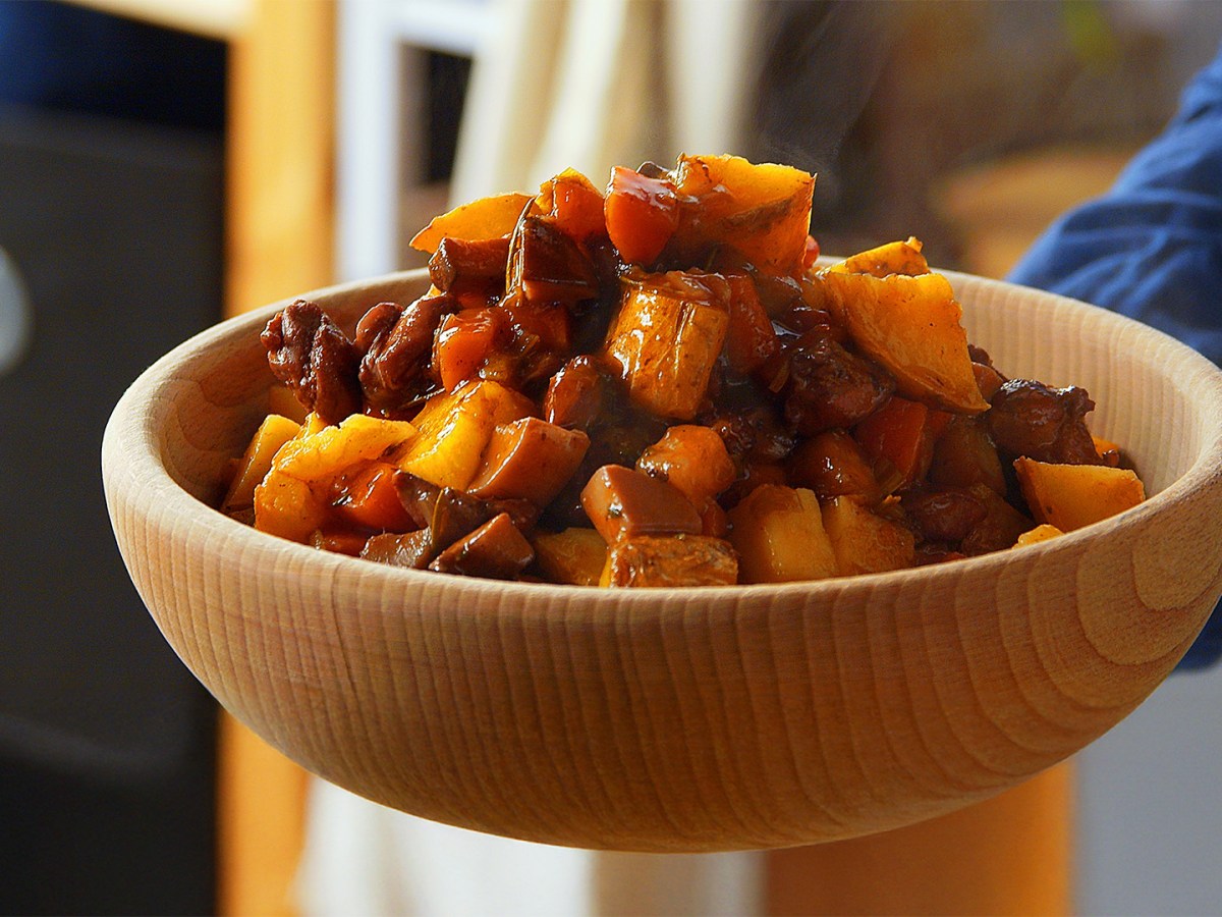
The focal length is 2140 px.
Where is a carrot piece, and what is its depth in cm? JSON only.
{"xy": [747, 326], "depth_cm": 39.3}
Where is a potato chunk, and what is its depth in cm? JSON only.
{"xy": [909, 334], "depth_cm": 39.9}
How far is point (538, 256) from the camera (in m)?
0.386
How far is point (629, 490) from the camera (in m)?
0.361
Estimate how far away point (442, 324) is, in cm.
40.0
